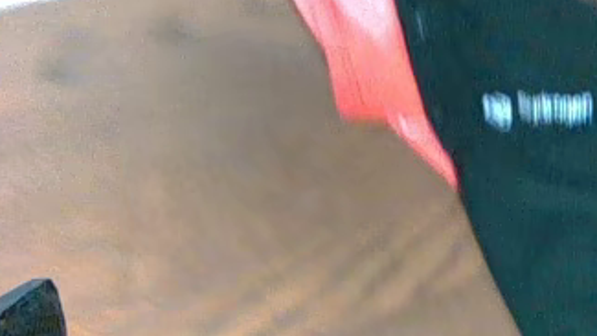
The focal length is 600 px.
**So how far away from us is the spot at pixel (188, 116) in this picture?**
Around 46.4 cm

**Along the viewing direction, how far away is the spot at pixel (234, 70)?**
Around 48.3 cm

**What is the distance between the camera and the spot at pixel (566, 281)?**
Around 39.8 cm

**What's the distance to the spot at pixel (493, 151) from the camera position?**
Around 43.2 cm

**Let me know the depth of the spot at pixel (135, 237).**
Around 42.4 cm

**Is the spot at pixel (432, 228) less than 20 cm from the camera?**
No

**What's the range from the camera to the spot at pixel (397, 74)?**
Around 47.4 cm

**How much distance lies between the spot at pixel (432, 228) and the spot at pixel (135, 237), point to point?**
Around 20.8 cm

